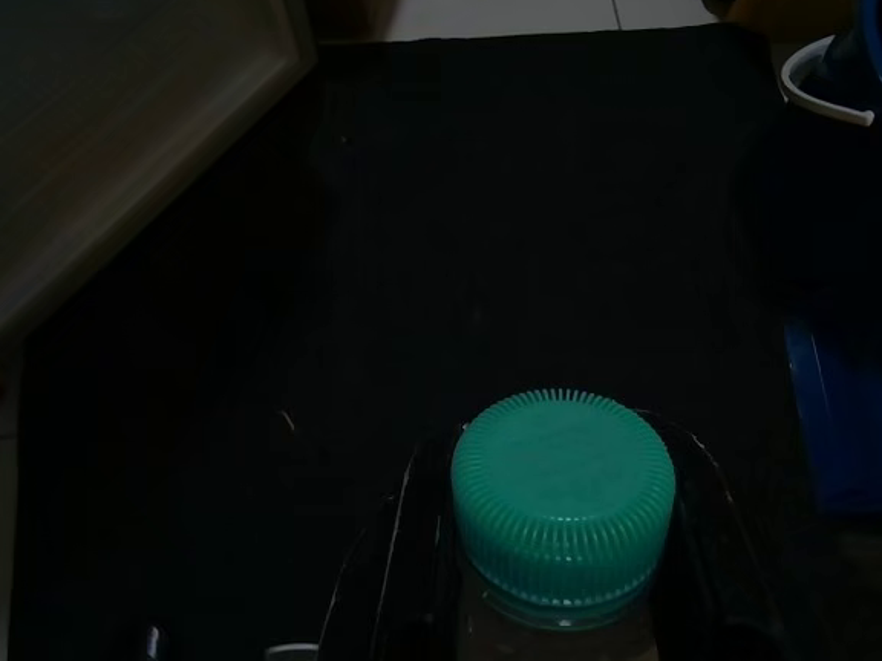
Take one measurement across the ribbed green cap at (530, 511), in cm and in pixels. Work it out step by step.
Real span ≈ 2.4 cm
Edge pixels: (454, 511), (671, 511)
Apparent span = 671 - 454 = 217 px
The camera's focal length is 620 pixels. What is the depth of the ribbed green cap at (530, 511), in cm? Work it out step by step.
Distance from the camera = focal length · real span / apparent span = 620 · 2.4 / 217 = 6.9 cm
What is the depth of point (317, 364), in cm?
67.7
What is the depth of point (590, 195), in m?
0.784
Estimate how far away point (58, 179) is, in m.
0.559
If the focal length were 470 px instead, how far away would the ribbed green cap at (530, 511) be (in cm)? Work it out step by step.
Distance from the camera = focal length · real span / apparent span = 470 · 2.4 / 217 = 5.2 cm
